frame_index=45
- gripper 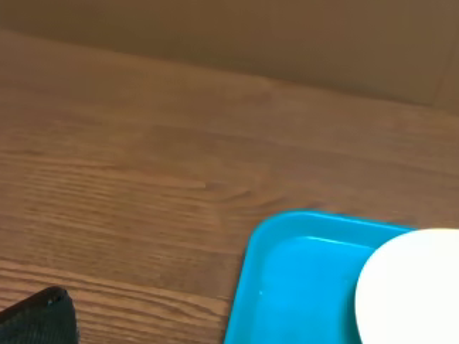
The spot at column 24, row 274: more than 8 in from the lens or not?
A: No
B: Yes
B

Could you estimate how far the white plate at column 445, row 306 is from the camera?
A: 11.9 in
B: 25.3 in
A

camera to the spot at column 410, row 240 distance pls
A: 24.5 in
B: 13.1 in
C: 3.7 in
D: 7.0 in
B

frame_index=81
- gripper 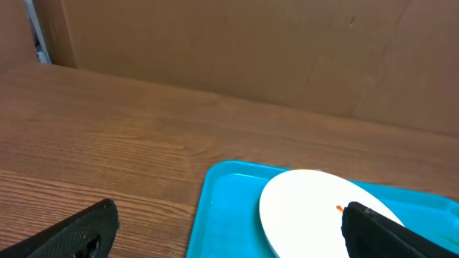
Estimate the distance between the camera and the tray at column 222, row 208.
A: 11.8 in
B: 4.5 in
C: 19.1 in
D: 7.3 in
A

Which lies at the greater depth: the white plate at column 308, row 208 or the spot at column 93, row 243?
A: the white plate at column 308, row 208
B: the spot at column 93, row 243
A

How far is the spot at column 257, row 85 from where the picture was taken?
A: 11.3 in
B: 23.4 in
B

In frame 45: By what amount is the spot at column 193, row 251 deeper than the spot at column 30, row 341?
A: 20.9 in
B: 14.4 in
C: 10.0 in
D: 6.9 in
C

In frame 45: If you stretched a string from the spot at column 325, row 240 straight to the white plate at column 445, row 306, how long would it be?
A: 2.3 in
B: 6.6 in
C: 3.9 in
C

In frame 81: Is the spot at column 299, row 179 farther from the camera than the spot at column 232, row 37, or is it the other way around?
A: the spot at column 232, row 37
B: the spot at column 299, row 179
A

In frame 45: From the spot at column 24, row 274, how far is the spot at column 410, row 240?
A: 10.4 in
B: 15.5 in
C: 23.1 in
A

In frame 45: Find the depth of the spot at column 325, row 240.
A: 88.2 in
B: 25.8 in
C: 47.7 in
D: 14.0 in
D

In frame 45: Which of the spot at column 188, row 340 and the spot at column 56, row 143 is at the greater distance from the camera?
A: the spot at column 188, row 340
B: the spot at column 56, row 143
B

